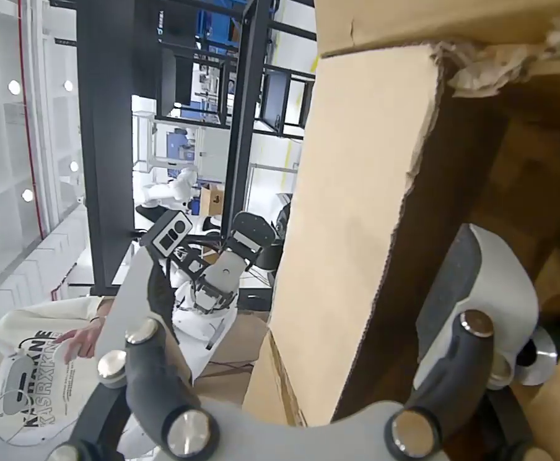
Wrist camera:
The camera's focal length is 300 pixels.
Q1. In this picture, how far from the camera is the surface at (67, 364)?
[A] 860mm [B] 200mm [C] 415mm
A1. [A] 860mm

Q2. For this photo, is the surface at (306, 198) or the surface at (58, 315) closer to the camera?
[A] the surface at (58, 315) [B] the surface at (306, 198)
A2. [B] the surface at (306, 198)

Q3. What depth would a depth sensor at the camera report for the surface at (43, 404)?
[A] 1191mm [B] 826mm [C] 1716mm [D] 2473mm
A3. [B] 826mm

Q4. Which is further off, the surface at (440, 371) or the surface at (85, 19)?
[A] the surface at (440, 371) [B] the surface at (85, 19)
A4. [B] the surface at (85, 19)

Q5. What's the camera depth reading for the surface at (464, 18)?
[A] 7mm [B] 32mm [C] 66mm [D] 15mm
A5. [C] 66mm

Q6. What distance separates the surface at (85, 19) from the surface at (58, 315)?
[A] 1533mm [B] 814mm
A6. [B] 814mm

